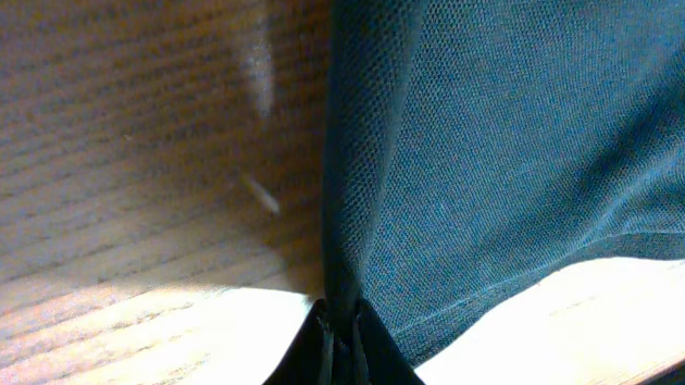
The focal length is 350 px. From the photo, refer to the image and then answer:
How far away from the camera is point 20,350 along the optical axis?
0.08m

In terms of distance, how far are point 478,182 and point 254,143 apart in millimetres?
61

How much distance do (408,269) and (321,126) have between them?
5.1 cm

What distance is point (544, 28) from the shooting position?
0.08 meters

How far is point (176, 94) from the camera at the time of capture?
6.8cm

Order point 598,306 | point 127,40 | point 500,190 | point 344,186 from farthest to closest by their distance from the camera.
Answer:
point 598,306 > point 500,190 > point 344,186 > point 127,40

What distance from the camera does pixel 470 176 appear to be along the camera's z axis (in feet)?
0.32

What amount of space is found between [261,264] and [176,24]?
0.06 metres

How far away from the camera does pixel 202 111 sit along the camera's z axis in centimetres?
7.1

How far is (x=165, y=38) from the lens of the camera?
6.3 cm

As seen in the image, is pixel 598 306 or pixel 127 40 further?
pixel 598 306

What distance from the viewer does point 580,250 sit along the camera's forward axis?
132 millimetres

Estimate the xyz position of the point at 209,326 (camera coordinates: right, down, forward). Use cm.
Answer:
(-3.7, 3.8, 9.8)

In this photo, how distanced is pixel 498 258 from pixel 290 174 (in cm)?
7.5

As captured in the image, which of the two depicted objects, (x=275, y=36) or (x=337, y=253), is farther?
(x=337, y=253)

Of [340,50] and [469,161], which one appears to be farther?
[469,161]

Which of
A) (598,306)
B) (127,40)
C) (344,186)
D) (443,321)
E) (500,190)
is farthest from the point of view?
(598,306)

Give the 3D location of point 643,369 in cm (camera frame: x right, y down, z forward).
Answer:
(18.8, 11.1, 22.0)

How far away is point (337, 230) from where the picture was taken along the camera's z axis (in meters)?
0.09

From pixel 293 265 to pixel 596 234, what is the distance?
107 mm

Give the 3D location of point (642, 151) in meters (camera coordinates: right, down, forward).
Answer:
(0.092, -0.013, 0.107)

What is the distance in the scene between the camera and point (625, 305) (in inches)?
6.75

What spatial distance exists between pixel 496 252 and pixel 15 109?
12.4 centimetres
